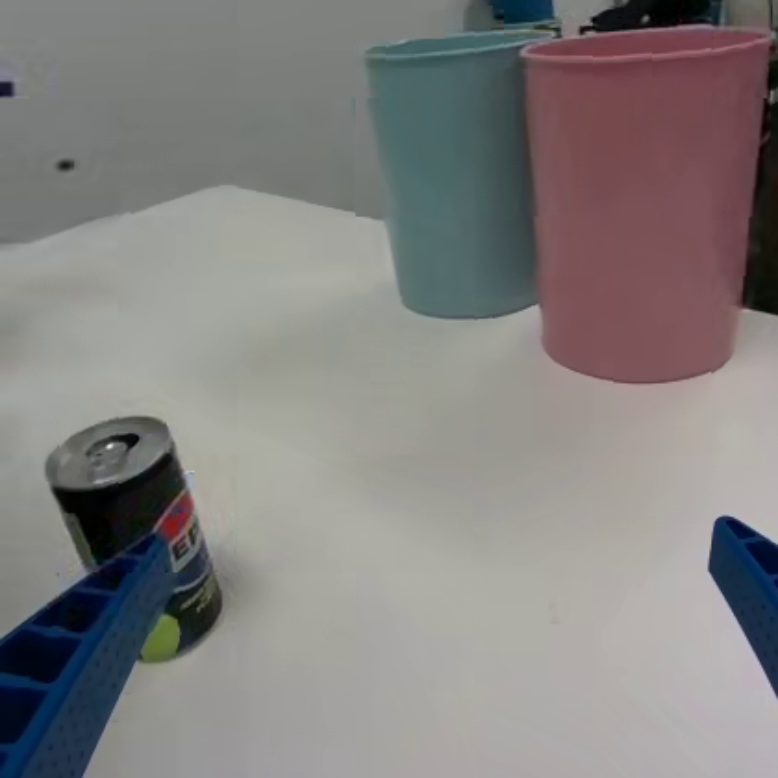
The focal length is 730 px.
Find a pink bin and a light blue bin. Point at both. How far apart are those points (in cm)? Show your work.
Pink bin: at (643, 176), depth ≈ 44.7 cm
Light blue bin: at (452, 139), depth ≈ 56.7 cm
Difference in the image plane ≈ 12.7 cm
Depth difference = 56.7 - 44.7 = 12.0 cm
Straight-line distance = √(difference in the image plane² + depth difference²) = √(12.7² + 12.0²) = 17.5 cm
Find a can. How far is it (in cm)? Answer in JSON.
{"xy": [106, 489], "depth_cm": 29.2}
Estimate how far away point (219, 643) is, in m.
0.34
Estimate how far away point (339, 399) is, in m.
0.54
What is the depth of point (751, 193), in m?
0.48
